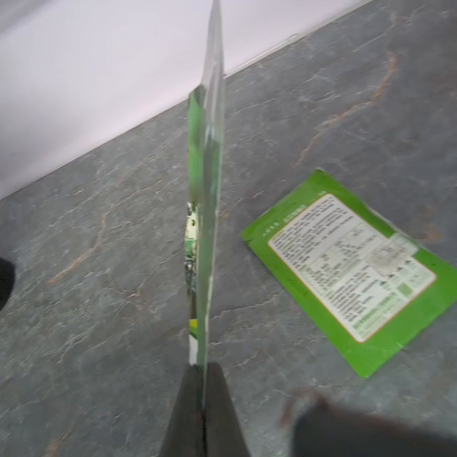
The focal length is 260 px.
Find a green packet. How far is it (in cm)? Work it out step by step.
Pixel: (371, 286)
Edges: (302, 307), (394, 228)
Size in pixels = sqrt((394 - 302)**2 + (307 - 228)**2) = 121 px
True size ~ 10.2 cm
Depth = focal length * true size / size in pixels = 260 * 10.2 / 121 = 21.9 cm
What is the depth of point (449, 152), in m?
0.23
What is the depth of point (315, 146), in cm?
28.8
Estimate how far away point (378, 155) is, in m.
0.26
